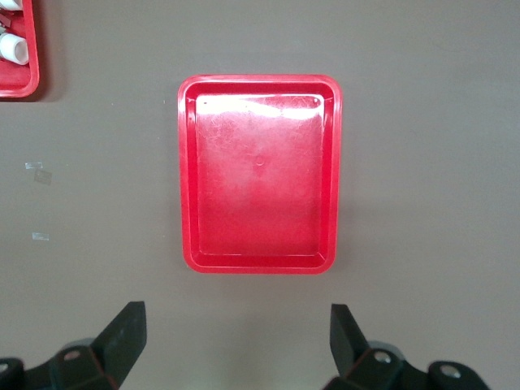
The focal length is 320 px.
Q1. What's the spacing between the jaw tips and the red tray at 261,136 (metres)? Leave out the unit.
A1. 0.411

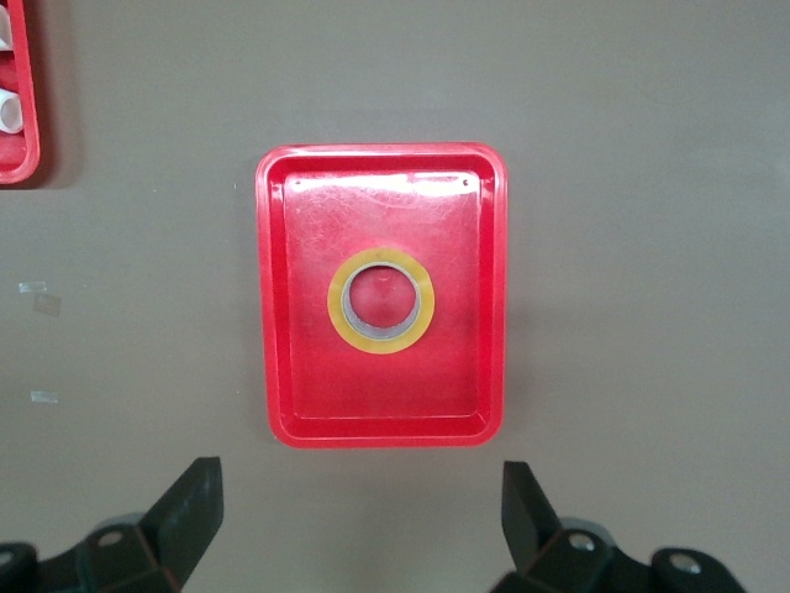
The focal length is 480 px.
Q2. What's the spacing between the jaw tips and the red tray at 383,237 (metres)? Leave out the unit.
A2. 0.396

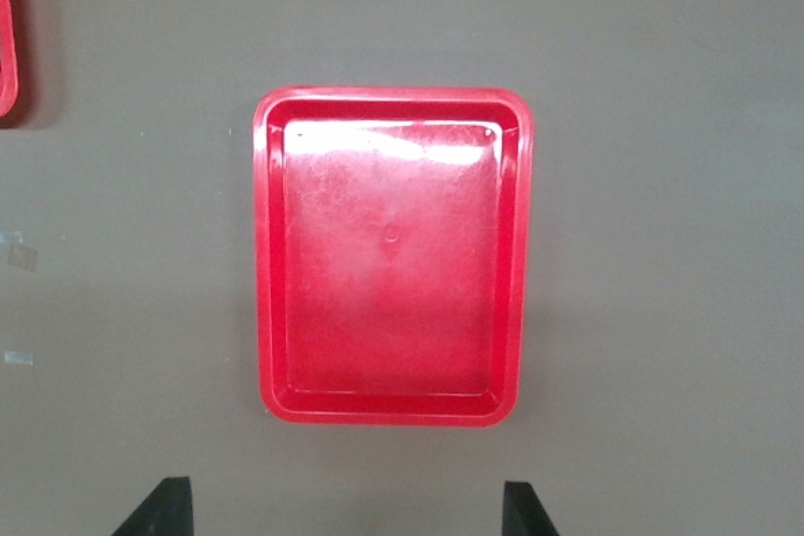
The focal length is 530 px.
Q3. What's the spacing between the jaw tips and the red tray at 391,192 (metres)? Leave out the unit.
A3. 0.409

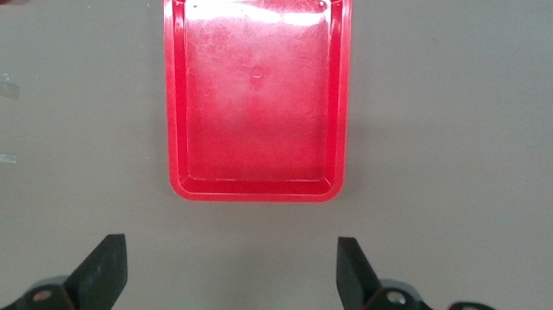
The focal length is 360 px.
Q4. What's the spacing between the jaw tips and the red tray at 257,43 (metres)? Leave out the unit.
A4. 0.410

